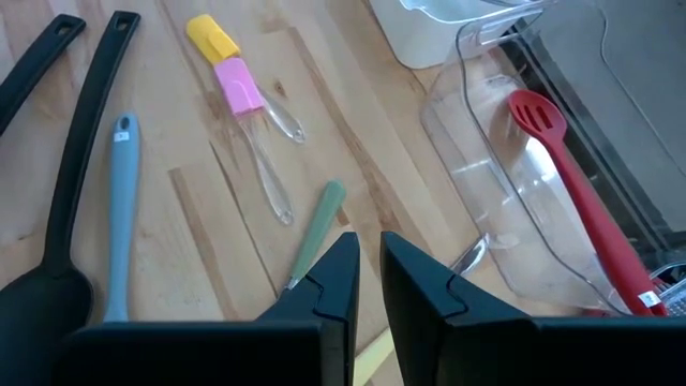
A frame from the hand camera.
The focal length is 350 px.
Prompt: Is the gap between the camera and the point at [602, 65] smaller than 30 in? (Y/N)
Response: Y.

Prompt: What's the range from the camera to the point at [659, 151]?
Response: About 13.3 in.

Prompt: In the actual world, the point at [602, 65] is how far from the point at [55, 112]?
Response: About 20.7 in.

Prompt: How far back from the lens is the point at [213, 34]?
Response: About 13.8 in.

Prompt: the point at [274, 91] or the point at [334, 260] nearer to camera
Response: The point at [334, 260].

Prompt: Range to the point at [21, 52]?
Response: About 12.5 in.

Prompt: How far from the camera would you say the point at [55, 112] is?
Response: About 12.1 in.

